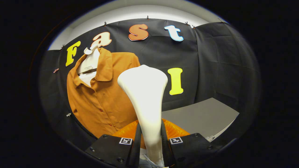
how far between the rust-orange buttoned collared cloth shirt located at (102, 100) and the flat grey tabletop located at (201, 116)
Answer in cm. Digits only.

48.1

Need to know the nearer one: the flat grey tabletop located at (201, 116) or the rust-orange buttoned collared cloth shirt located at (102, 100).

rust-orange buttoned collared cloth shirt

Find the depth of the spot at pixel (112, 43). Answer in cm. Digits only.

53.6

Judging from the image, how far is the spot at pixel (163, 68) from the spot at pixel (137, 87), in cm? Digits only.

65.2

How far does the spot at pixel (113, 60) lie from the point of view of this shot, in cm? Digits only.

23.9

